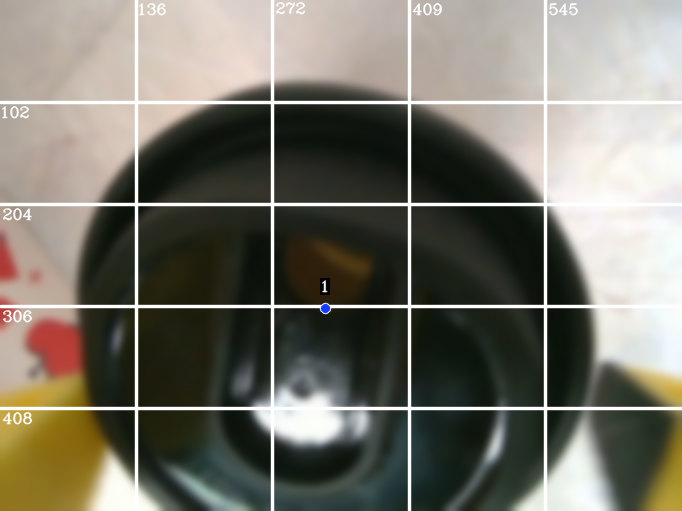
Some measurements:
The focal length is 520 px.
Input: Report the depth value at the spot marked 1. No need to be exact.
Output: ~8 cm.
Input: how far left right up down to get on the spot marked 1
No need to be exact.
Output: 0 cm left; 2 cm up.
